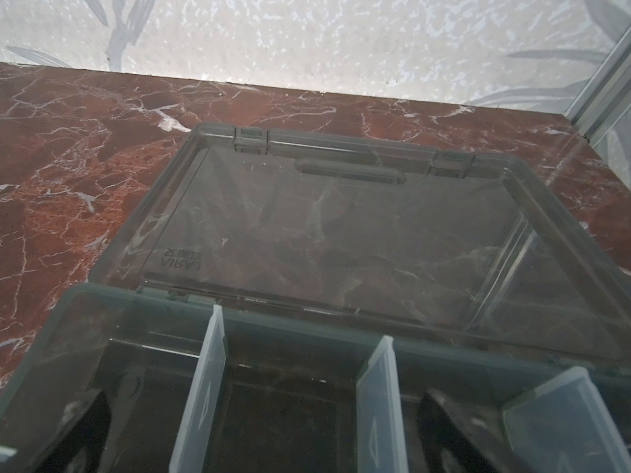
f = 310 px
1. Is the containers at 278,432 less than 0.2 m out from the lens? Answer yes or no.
Yes
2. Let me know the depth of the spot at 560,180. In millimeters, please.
330
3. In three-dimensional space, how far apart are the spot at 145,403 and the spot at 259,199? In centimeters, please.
15.7
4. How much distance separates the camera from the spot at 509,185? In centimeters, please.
31.3
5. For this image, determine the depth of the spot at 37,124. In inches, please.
11.1
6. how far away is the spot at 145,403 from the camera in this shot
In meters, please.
0.147
